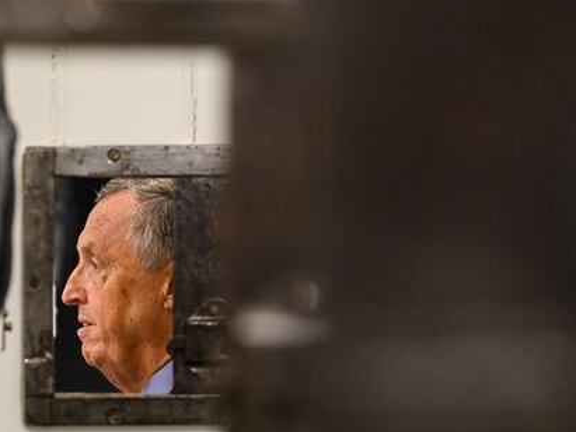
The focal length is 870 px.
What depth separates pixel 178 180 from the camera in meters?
1.08

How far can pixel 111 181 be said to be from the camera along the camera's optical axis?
109cm

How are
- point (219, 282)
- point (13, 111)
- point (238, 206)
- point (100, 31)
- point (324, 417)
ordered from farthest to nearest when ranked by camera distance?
point (219, 282), point (13, 111), point (100, 31), point (238, 206), point (324, 417)

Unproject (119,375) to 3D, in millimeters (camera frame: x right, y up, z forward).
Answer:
(-232, -219, 1173)

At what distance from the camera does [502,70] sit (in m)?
0.35

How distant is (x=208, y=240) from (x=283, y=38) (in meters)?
0.64

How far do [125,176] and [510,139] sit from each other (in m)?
0.78

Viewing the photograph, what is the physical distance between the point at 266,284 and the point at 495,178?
5.1 inches

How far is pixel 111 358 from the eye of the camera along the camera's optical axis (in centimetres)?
118

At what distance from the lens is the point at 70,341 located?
3.71 ft

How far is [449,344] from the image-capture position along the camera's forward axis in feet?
1.13

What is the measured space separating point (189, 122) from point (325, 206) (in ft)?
2.30

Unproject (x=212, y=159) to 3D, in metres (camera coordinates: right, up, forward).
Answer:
(-0.09, 0.07, 1.06)

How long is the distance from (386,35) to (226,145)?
2.33 feet

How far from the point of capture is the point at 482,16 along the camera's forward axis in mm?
352

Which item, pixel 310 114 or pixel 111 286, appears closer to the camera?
pixel 310 114

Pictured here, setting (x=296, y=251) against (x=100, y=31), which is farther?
(x=100, y=31)

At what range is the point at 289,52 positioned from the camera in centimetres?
37

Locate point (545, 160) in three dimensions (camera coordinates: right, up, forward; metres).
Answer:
(0.10, 0.02, 0.35)

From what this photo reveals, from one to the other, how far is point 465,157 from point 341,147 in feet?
0.16

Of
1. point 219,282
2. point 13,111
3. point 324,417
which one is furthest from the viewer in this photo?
point 219,282

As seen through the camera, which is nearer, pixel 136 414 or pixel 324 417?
pixel 324 417

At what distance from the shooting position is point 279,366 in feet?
1.17
